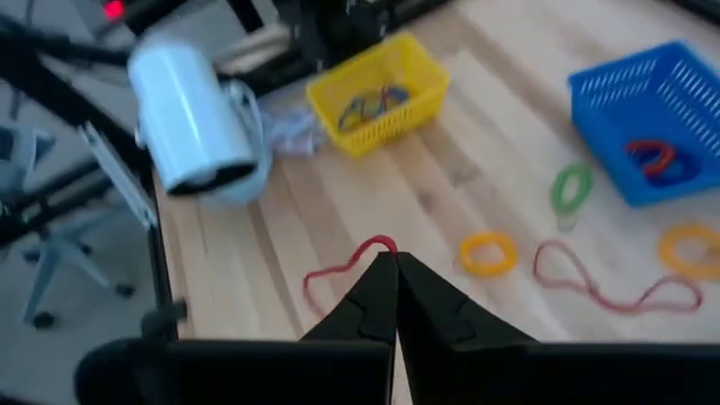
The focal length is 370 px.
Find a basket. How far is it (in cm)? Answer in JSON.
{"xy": [396, 63], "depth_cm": 49.5}
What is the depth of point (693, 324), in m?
0.30
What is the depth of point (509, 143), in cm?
42.6
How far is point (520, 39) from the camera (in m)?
0.49
